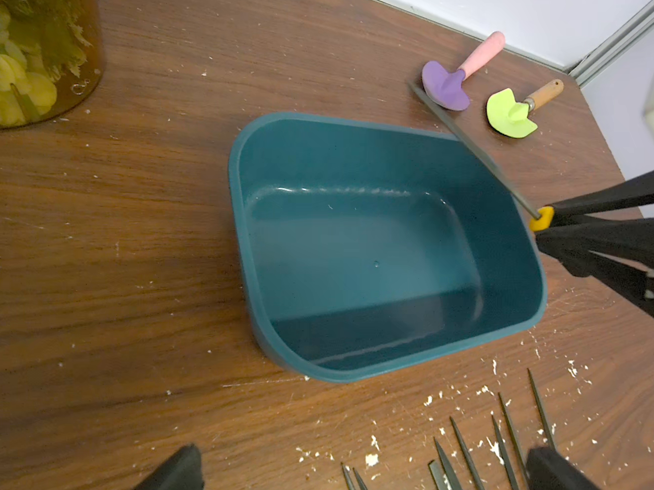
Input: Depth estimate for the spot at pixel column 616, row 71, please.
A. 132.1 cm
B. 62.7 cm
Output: B
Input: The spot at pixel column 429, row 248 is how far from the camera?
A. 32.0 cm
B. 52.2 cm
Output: A
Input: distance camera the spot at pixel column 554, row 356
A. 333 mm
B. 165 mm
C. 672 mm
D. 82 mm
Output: A
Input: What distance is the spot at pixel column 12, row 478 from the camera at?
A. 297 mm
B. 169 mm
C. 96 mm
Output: B
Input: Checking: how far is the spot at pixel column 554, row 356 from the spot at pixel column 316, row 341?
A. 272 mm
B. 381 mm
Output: A
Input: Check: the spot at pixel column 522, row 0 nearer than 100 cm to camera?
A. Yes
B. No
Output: A
